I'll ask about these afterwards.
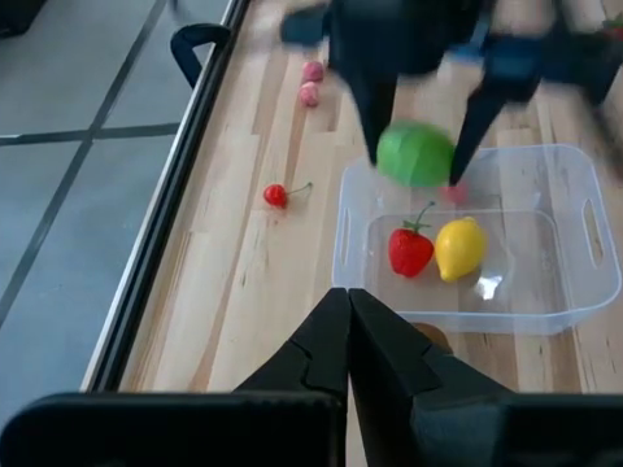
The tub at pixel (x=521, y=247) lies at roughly 37.5 cm from the camera.
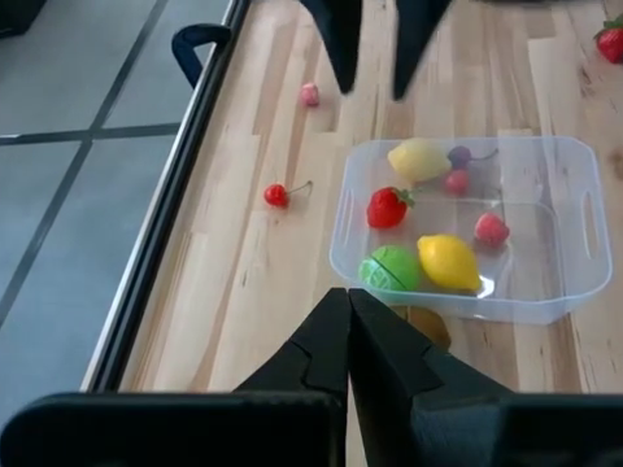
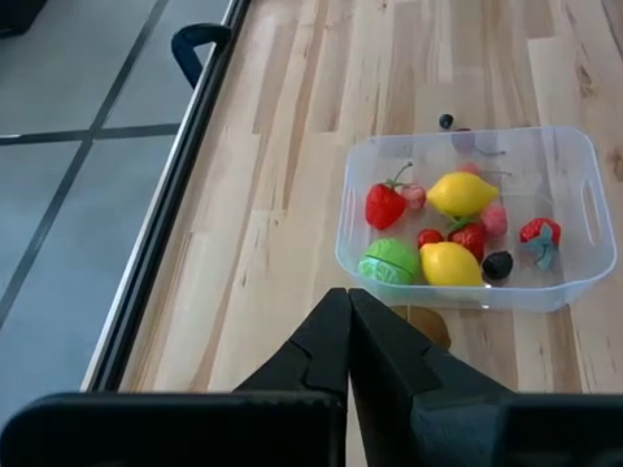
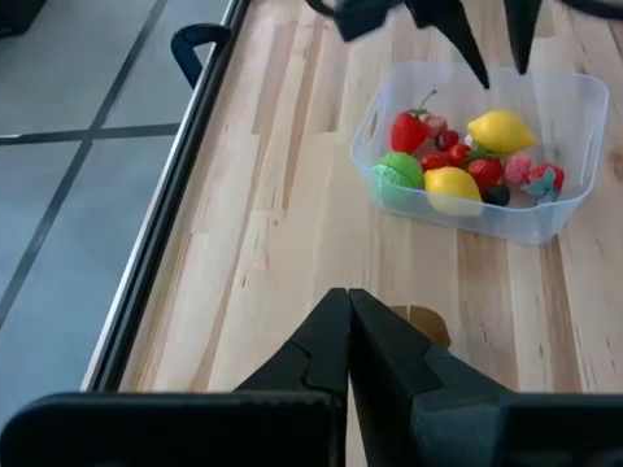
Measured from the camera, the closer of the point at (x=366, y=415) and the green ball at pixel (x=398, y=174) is the point at (x=366, y=415).
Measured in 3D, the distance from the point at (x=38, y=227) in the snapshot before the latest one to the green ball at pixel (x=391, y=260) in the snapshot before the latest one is 182.6 cm.
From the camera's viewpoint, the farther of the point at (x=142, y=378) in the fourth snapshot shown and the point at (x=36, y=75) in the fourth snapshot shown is the point at (x=36, y=75) in the fourth snapshot shown.
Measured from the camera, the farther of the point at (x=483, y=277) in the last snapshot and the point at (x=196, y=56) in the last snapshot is the point at (x=196, y=56) in the last snapshot.
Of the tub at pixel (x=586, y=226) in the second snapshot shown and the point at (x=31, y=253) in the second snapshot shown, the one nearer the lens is the tub at pixel (x=586, y=226) in the second snapshot shown.
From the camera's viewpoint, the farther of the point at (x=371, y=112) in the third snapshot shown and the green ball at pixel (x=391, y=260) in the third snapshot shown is the point at (x=371, y=112) in the third snapshot shown.
